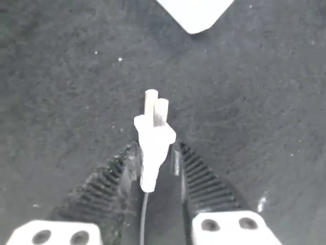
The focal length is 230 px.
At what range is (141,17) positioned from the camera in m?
0.10

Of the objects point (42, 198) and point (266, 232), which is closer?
point (266, 232)

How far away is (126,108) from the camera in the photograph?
0.12 metres

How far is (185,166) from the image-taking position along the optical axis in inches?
4.16

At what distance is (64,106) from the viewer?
108 millimetres

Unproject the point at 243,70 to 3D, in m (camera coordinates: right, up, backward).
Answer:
(0.045, 0.026, -0.124)

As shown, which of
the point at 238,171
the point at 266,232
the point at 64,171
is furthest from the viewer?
the point at 238,171

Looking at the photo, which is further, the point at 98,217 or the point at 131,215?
the point at 131,215

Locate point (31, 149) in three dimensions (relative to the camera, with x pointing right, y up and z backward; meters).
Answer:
(-0.061, -0.014, -0.110)

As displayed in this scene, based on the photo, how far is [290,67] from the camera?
0.429 ft

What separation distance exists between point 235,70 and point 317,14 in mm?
55

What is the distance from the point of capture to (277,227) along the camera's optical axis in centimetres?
16.7

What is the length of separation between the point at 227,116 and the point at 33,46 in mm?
101

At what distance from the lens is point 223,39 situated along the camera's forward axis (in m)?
0.12

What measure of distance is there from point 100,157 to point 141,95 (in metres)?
0.04

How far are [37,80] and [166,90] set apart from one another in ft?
0.19

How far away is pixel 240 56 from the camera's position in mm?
121
